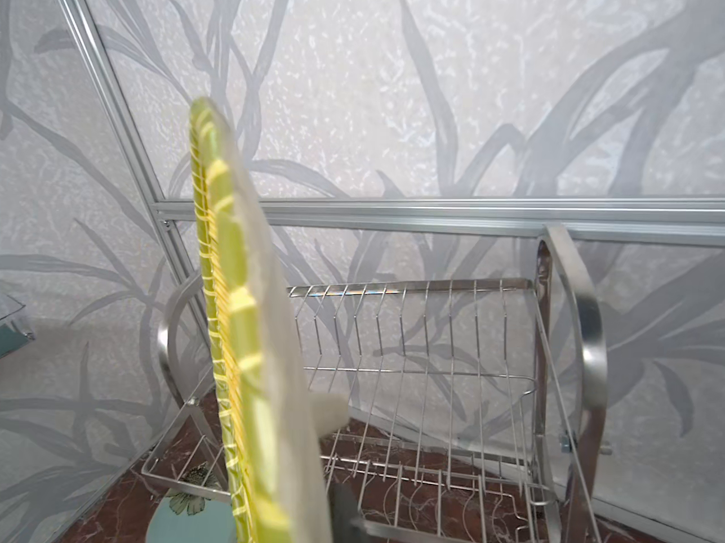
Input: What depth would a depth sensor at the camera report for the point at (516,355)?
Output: 53.2cm from the camera.
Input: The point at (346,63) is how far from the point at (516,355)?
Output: Approximately 40.6cm.
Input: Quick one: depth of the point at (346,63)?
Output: Depth: 45.2cm.
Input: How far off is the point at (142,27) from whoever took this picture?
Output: Roughly 56.9cm from the viewpoint.
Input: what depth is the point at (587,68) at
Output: About 36.0cm from the camera.
